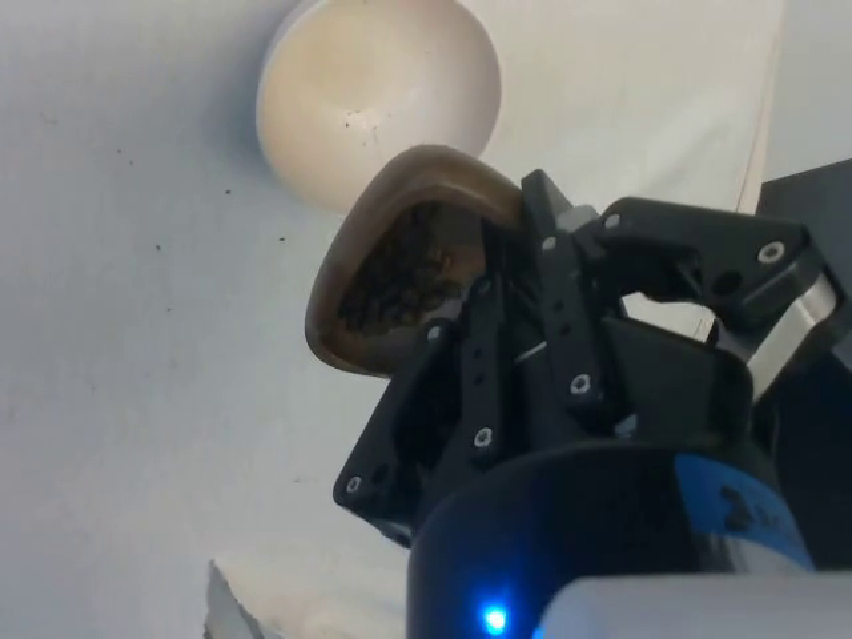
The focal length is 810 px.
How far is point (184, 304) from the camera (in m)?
0.482
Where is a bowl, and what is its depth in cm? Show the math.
Position in the image: (368, 80)
Edges: (257, 105), (499, 105)
Apparent span = 499 - 257 = 242 px
Physical span ≈ 11.9 cm
Depth = focal length * physical span / apparent span = 810 * 11.9 / 242 = 39.8 cm
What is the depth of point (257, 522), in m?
0.640
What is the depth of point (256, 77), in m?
0.404
